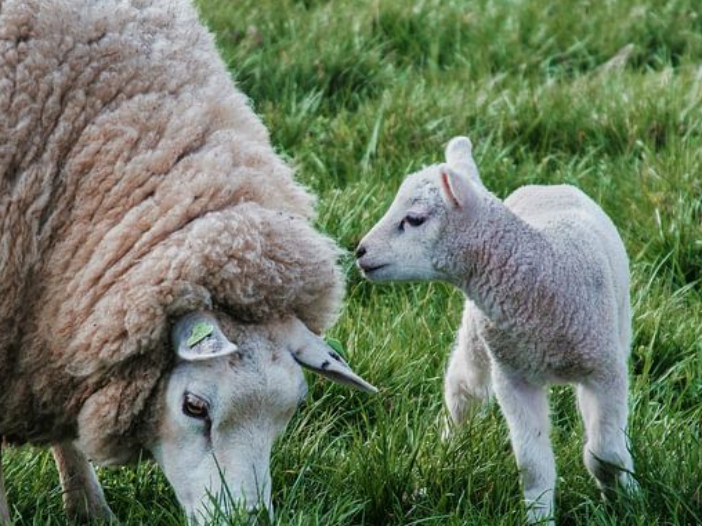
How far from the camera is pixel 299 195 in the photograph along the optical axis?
6.28 meters

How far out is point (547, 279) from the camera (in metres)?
6.33

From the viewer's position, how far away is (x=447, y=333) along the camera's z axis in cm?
822

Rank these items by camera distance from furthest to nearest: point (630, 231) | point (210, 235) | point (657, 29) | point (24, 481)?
1. point (657, 29)
2. point (630, 231)
3. point (24, 481)
4. point (210, 235)

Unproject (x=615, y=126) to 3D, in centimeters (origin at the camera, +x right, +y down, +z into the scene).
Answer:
(97, -50, 1033)

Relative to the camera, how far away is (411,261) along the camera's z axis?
6.34m

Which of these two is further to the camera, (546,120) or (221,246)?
(546,120)

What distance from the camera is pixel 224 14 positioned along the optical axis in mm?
11682

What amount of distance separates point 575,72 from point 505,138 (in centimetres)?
115

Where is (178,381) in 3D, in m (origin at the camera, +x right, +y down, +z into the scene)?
(-0.36, 0.25, 5.87)

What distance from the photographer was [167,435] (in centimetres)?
603

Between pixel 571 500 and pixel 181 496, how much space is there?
1.35m

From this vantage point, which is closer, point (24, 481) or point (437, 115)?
point (24, 481)

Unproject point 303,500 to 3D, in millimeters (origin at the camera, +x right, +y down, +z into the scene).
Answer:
(-113, 561, 6604)

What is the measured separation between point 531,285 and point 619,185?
336 cm

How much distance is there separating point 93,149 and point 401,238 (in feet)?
2.80

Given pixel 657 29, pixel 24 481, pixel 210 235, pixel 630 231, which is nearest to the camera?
pixel 210 235

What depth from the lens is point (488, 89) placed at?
10.8 m

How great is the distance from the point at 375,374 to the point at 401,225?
1421 millimetres

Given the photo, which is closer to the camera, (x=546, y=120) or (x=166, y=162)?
(x=166, y=162)

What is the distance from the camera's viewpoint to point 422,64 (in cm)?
1165

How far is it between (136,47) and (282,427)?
891 millimetres

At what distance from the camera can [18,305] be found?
19.3 ft
